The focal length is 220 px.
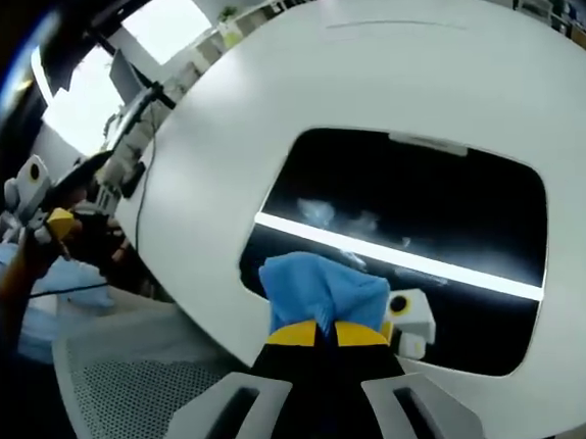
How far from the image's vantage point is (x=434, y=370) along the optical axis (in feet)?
0.275

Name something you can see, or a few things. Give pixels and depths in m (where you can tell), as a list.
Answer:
- blue cleaning cloth [314, 294]: 0.112 m
- mesh chair [131, 394]
- white round table [314, 78]: 0.251 m
- dark rectangular mirror [417, 221]

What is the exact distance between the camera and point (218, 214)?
0.217 meters

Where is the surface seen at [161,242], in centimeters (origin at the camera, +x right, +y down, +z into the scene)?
(-18.5, 3.0, 26.1)

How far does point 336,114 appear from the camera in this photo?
0.654ft

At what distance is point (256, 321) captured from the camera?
15.3 cm

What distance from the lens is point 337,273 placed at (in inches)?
4.65

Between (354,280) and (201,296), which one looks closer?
(354,280)

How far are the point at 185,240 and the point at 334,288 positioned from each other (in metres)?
0.194

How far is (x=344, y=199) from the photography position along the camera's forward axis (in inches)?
6.08

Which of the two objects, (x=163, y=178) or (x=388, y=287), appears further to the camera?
(x=163, y=178)

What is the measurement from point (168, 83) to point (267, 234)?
4.875m

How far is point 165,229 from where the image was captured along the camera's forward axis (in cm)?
26.7

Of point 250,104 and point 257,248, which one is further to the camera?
point 250,104

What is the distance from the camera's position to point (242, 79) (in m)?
0.368

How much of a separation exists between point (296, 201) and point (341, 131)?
0.262ft

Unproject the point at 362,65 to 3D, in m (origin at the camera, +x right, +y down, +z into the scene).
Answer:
(0.087, -0.207, 0.223)
